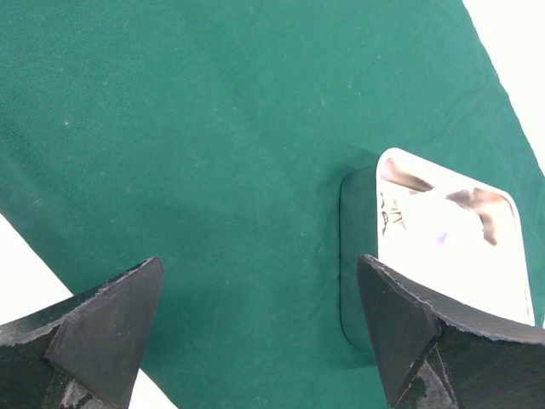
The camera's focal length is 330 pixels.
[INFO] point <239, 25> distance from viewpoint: 0.247 m
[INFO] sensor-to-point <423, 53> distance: 0.395 m
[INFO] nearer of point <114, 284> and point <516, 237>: point <114, 284>
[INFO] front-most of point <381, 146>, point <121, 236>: point <121, 236>
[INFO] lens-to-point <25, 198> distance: 0.157 m
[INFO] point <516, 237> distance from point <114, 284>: 0.398 m
